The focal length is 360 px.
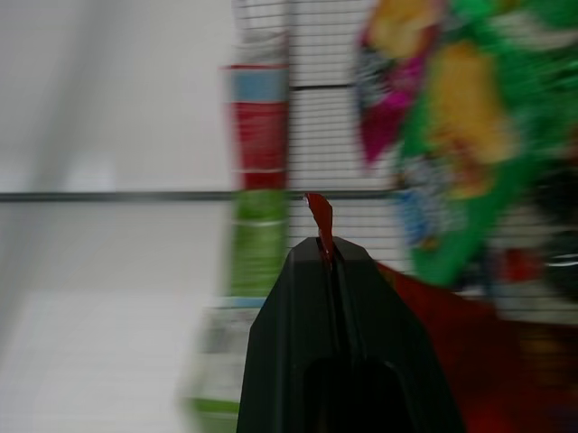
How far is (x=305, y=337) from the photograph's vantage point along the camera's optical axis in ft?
0.21

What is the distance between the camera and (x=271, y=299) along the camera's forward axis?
78mm

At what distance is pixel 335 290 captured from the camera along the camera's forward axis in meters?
0.08

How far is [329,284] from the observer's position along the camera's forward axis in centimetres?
7.7

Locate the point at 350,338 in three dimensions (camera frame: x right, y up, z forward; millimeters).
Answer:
(11, -22, 64)

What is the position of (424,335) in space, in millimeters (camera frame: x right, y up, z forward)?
(26, -23, 68)

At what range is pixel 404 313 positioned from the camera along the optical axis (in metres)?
0.07

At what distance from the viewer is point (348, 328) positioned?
2.57 inches

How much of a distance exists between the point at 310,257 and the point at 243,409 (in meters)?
0.04

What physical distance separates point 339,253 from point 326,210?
0.01 meters

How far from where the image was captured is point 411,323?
68mm

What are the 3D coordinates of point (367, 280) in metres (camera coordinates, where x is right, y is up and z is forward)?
(0.016, -0.013, 0.074)

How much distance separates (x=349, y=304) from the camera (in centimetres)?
6.9

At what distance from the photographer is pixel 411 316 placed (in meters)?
0.07
